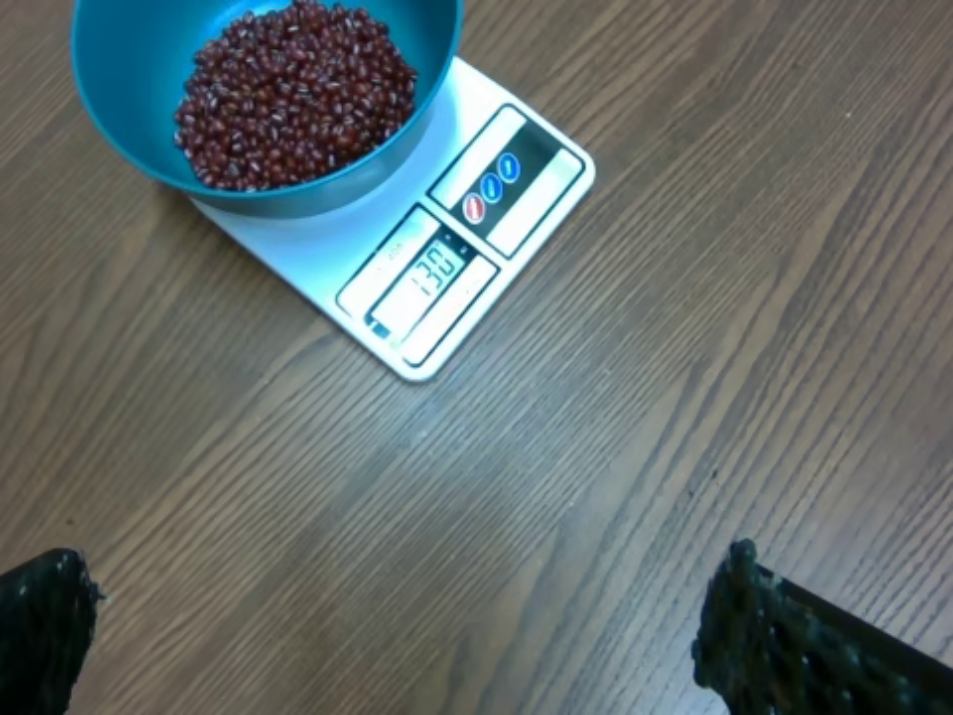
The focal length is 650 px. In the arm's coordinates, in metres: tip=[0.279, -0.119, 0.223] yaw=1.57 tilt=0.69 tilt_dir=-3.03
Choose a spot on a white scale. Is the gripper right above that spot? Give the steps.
White scale: pixel (455, 261)
Where the gripper would land: (446, 533)
Offset right in the picture ≈ 0.007 m
Offset up in the picture ≈ 0.134 m
Picture right, in the arm's axes = (cos(yaw), sin(yaw)) = (cos(1.57), sin(1.57)) = (0.001, 1.000)
Picture up, in the arm's axes = (-sin(yaw), cos(yaw)) = (-1.000, 0.001)
Move = offset right · picture right + offset up · picture up = 0.007 · (0.001, 1.000) + 0.134 · (-1.000, 0.001) = (-0.134, 0.007) m
Goal = tip + move = (0.279, -0.119) + (-0.134, 0.007) = (0.145, -0.112) m
Distance to move = √((-0.134)² + 0.007²) = 0.134 m
Lined up (within 0.02 m)? 0.134 ≥ 0.02, so no
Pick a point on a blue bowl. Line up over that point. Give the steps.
Blue bowl: pixel (118, 90)
Where the gripper would land: (446, 533)
Offset right in the picture ≈ -0.143 m
Offset up in the picture ≈ 0.193 m
Picture right, in the arm's axes = (cos(yaw), sin(yaw)) = (cos(1.57), sin(1.57)) = (0.001, 1.000)
Picture up, in the arm's axes = (-sin(yaw), cos(yaw)) = (-1.000, 0.001)
Move = offset right · picture right + offset up · picture up = -0.143 · (0.001, 1.000) + 0.193 · (-1.000, 0.001) = (-0.193, -0.143) m
Goal = tip + move = (0.279, -0.119) + (-0.193, -0.143) = (0.086, -0.262) m
Distance to move = √((-0.193)² + (-0.143)²) = 0.240 m
Lined up before moving (within 0.02 m)? 0.240 ≥ 0.02, so no
